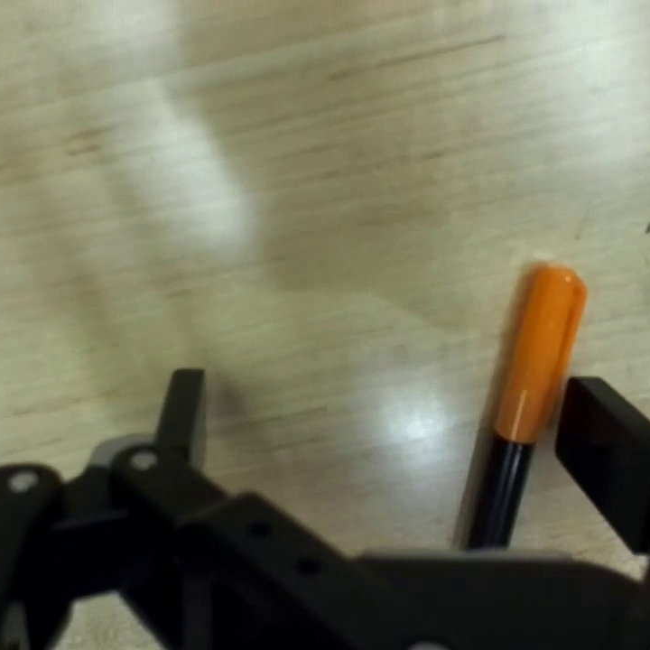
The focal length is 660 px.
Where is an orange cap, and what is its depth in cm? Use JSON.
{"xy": [558, 292], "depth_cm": 14.7}
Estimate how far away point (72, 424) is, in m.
0.166
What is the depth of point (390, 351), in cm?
15.8
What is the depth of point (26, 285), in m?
0.154
